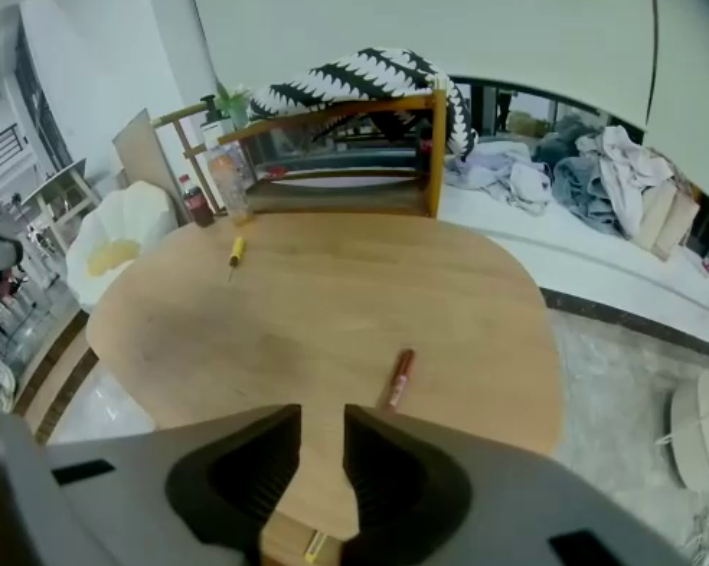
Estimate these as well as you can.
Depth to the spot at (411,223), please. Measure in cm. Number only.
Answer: 43.5
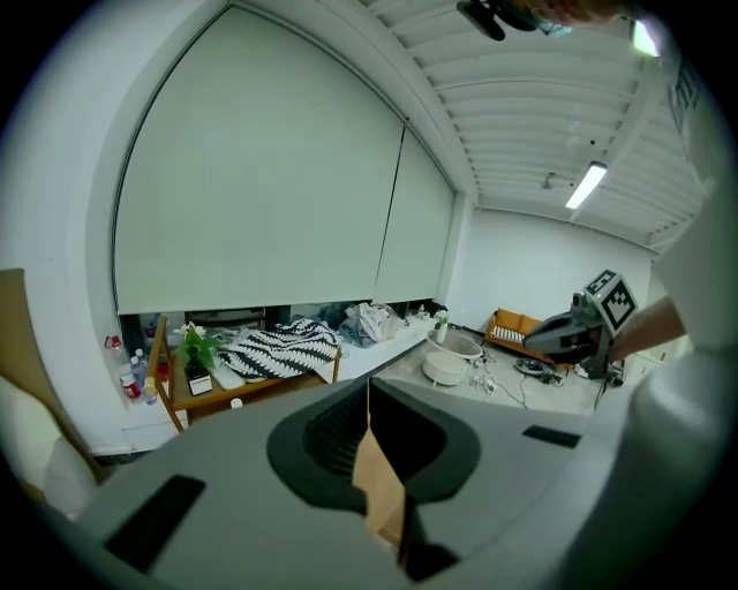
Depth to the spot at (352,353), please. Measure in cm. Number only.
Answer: 132.0
